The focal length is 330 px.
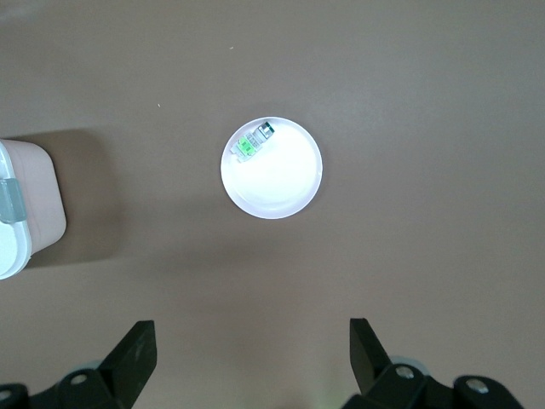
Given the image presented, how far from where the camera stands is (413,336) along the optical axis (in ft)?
2.177

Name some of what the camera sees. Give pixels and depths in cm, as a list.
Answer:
- pink plate (281,183): 61.8 cm

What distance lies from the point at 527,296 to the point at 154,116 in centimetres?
79.8

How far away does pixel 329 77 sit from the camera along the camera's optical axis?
587 millimetres

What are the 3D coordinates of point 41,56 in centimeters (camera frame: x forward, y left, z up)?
(59.8, 42.7, 27.3)

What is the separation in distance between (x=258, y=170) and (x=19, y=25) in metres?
0.503

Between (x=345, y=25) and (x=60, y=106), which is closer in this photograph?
(x=345, y=25)

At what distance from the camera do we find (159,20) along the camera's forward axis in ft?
1.906

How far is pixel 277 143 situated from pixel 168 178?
0.218 meters

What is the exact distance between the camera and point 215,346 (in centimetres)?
68.2

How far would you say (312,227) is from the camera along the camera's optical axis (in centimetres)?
63.3

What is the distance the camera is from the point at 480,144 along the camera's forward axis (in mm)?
598

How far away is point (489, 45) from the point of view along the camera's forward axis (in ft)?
1.870

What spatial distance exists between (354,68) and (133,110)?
411 mm

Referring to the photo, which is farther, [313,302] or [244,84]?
[313,302]

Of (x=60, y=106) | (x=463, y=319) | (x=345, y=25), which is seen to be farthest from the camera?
(x=463, y=319)

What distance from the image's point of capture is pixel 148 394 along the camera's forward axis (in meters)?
0.707

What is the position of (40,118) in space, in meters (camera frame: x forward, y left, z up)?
(0.616, 0.442, 0.164)
